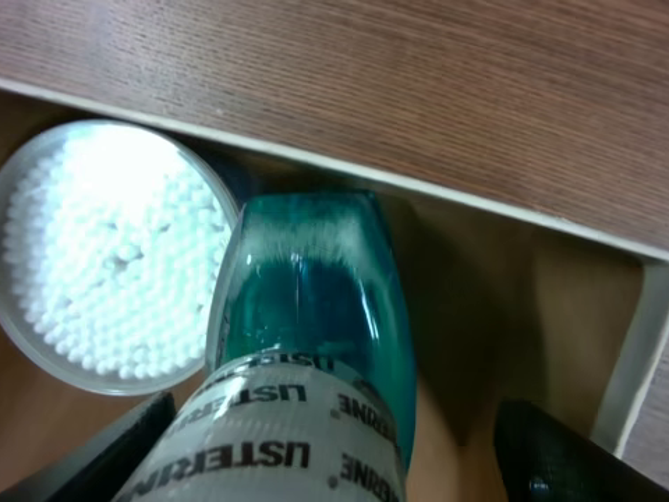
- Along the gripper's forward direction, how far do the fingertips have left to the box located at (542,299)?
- 10.6 centimetres
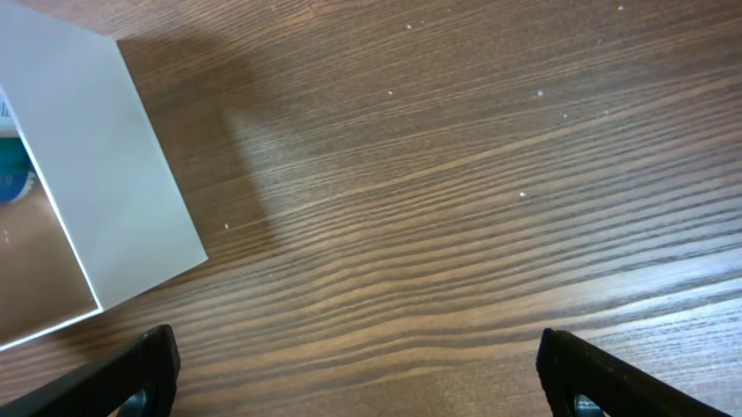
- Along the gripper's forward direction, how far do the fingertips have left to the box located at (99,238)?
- 11.3 centimetres
